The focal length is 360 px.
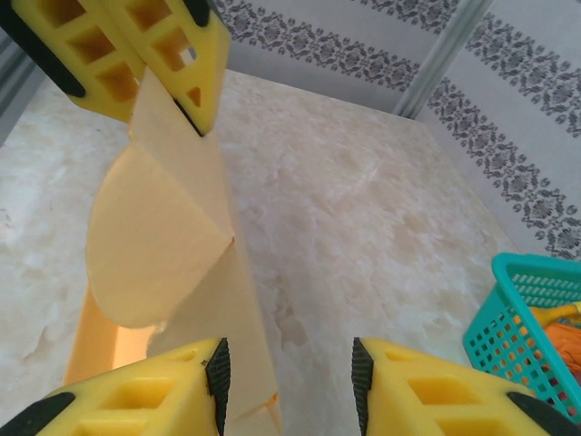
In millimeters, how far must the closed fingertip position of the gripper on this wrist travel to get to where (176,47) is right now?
100

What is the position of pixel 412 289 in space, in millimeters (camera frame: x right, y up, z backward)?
(144, -80, -421)

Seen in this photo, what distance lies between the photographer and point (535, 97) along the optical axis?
0.578 m

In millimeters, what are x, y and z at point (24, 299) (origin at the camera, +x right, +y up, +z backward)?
(-198, -58, -263)

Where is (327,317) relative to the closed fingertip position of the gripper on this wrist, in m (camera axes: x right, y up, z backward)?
(0.035, -0.058, -0.256)

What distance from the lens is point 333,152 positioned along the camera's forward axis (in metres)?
0.580

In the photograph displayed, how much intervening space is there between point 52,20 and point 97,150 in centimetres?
33.0

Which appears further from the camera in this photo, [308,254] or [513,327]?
[308,254]

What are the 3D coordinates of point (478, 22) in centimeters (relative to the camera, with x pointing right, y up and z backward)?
(37.2, 39.4, -69.8)

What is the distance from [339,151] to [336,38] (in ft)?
0.896

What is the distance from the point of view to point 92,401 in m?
0.062

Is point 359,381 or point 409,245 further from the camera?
point 409,245

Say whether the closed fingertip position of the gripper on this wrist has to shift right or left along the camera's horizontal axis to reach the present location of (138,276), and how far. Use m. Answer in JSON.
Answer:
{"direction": "left", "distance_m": 0.036}

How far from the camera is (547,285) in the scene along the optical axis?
37.3cm

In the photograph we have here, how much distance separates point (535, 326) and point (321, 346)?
0.576ft

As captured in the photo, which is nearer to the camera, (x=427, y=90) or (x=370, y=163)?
(x=370, y=163)

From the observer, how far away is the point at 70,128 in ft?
1.321

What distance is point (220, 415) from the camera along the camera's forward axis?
8.6cm

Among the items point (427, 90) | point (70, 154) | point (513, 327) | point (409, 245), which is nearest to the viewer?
point (513, 327)

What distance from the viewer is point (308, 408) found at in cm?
28.3

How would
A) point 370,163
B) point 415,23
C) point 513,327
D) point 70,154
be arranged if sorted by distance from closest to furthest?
point 513,327
point 70,154
point 370,163
point 415,23

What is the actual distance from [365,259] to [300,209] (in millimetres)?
100

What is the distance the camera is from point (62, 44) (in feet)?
0.335

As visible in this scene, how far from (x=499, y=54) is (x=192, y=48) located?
0.724m

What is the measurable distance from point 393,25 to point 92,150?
2.011ft

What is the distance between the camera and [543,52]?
0.575m

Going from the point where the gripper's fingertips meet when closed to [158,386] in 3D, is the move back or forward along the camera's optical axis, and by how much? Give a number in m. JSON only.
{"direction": "back", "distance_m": 0.023}
